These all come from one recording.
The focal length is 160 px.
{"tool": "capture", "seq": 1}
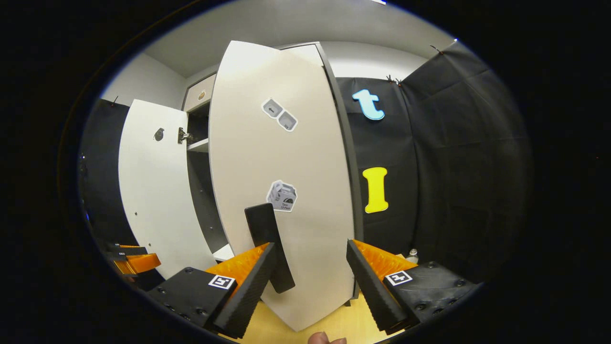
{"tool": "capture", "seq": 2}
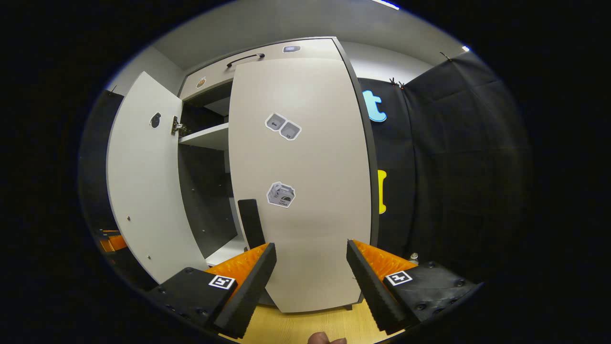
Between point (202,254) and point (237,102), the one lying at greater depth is point (202,254).
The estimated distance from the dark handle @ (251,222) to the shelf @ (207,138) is 0.298 metres.
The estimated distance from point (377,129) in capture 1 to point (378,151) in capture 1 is 0.166 metres.
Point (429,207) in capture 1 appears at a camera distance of 0.771 metres.
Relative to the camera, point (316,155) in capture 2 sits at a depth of 0.280 metres.
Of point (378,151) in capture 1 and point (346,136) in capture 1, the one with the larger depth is point (378,151) in capture 1.
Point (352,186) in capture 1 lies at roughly 0.314 metres from the camera.
